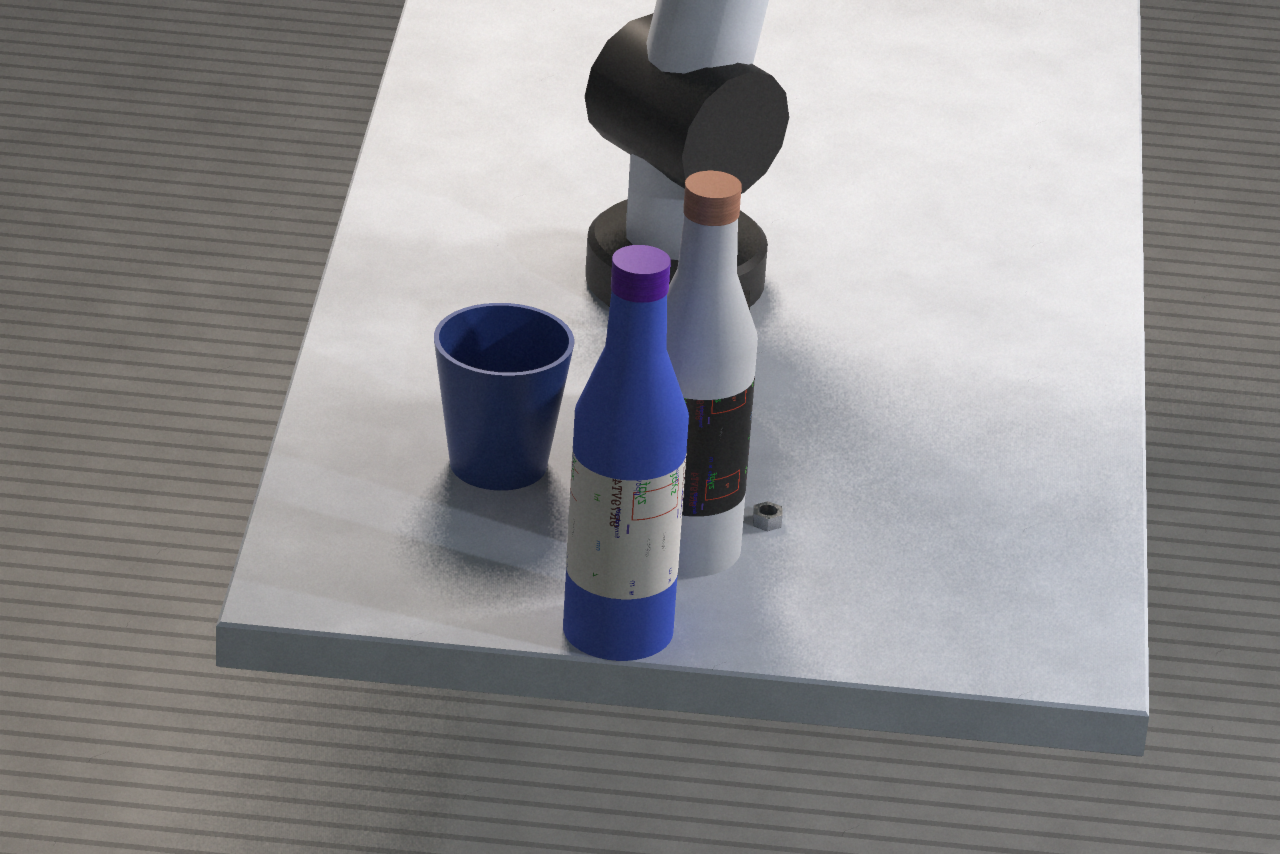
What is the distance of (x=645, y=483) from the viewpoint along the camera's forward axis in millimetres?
2325

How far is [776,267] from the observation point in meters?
2.75

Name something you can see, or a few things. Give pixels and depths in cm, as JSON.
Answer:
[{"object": "bottle", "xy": [712, 373], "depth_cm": 238.6}]

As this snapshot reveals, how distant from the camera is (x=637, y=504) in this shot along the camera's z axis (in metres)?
2.33

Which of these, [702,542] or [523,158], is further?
[523,158]

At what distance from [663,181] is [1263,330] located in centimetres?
148.3

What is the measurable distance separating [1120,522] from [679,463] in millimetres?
318

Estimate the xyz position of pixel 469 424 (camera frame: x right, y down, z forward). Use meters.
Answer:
(-0.096, -0.001, 2.494)

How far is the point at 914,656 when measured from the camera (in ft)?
7.88

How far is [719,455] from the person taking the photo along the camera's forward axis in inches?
95.14

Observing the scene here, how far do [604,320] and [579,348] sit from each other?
3.7 centimetres

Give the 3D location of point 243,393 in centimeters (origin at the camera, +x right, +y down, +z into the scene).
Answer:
(-34.3, -2.9, 384.5)

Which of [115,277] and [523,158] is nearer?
[523,158]

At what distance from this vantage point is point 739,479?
2.44 metres

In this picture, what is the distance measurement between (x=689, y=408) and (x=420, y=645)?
19.3cm

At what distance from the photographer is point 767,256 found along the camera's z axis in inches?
108.76

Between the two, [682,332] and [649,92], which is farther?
[649,92]

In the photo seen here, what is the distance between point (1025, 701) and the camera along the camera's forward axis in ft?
7.79
